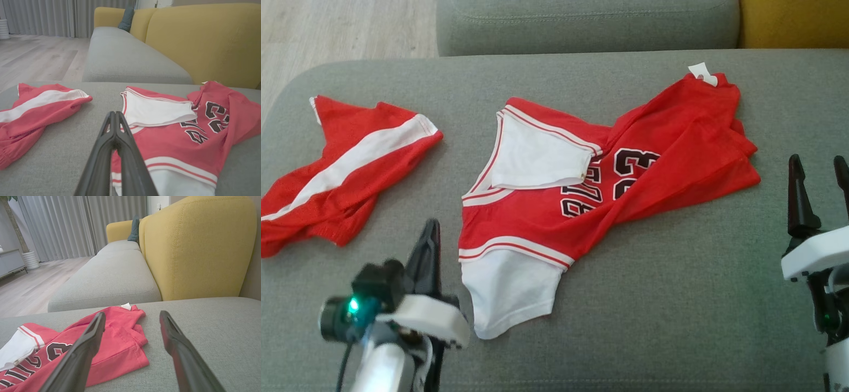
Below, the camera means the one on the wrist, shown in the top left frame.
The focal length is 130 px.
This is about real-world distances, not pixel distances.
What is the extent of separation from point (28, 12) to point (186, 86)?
3957 millimetres

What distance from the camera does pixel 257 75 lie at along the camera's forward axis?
2.262ft

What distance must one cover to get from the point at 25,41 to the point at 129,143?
3.274 m

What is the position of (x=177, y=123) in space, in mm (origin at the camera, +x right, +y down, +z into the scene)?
(85, 47, 251)

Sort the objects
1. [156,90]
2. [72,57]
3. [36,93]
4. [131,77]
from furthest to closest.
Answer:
[72,57] → [131,77] → [156,90] → [36,93]

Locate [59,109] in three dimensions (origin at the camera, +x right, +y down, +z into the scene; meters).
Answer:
(-0.131, 0.021, 0.231)

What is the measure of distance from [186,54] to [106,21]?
216.9 centimetres

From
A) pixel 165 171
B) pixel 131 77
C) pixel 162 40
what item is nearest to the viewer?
pixel 165 171

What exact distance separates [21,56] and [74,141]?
204.3 centimetres

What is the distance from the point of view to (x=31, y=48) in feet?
6.529

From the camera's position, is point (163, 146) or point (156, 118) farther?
point (156, 118)

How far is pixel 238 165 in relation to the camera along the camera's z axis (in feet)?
0.720

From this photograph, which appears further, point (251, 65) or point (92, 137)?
point (251, 65)

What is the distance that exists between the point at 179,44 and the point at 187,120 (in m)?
0.800

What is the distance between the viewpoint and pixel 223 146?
8.55 inches

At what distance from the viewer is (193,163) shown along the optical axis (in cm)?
18.0

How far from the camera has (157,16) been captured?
1.301 metres

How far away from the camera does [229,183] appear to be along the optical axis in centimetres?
19.4

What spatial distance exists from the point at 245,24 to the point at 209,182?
2.176 feet

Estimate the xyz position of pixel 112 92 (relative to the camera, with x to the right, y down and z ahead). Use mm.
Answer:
(-51, -16, 370)

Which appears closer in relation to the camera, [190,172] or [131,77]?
[190,172]

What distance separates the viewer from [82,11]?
3071 mm

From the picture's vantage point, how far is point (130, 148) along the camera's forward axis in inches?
2.78
